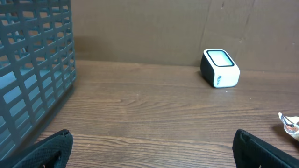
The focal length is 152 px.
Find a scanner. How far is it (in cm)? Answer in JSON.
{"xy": [219, 68], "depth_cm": 46.1}
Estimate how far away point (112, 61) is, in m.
0.651
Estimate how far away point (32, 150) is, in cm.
6.5
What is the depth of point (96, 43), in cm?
61.2
